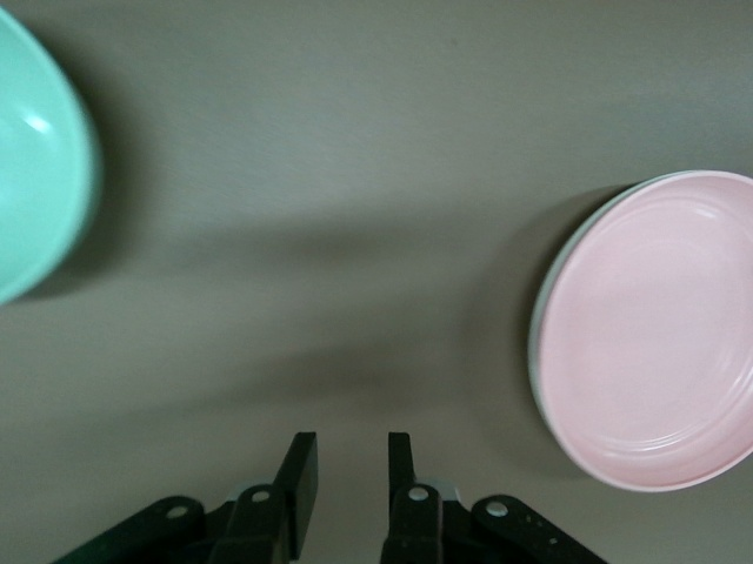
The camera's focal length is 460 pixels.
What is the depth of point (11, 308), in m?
0.239
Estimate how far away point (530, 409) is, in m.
0.298
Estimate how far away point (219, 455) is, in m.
0.272
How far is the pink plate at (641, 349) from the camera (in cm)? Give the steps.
True size ≈ 19.1 cm
Edge pixels: (641, 185), (641, 490)
Size in the image = 490 - 185 = 305 px
Distance from the camera = focal length · true size / size in the image = 460 · 19.1 / 305 = 28.8 cm
